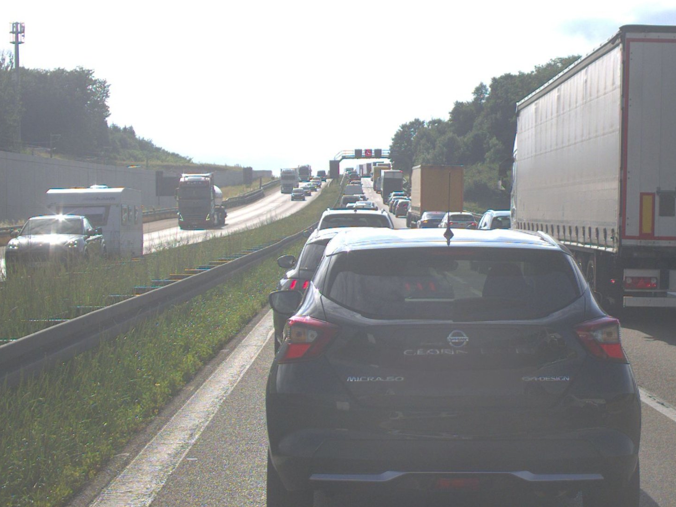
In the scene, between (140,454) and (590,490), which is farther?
(140,454)

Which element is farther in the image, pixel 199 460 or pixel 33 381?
pixel 199 460

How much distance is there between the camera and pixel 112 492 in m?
8.87

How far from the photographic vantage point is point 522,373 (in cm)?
709

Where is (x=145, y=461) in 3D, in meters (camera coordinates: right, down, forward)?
(-1.21, 1.29, 10.01)

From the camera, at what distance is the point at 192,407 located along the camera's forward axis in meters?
12.9

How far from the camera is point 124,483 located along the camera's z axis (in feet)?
30.3

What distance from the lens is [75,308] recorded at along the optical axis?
13125 mm

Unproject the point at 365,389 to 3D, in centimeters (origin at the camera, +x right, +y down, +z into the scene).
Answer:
(12, 59, 701)

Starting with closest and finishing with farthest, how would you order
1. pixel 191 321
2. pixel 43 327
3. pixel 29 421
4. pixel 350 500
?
pixel 350 500, pixel 29 421, pixel 43 327, pixel 191 321

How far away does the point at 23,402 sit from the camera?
8567 millimetres

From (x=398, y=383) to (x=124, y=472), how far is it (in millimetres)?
3058

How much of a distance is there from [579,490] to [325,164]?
183cm

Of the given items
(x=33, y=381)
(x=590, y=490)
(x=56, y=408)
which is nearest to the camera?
(x=590, y=490)

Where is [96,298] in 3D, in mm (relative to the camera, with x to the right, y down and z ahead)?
(-2268, 423, 15045)

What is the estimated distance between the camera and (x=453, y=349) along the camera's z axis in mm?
7015

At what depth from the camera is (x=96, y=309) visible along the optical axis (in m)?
14.6

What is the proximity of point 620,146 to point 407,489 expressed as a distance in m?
15.3

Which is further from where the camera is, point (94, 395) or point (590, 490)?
point (94, 395)

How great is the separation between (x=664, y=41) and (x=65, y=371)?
38.3 feet

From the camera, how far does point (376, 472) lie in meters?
6.98

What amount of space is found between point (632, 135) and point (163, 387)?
934cm

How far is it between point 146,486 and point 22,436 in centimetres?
86
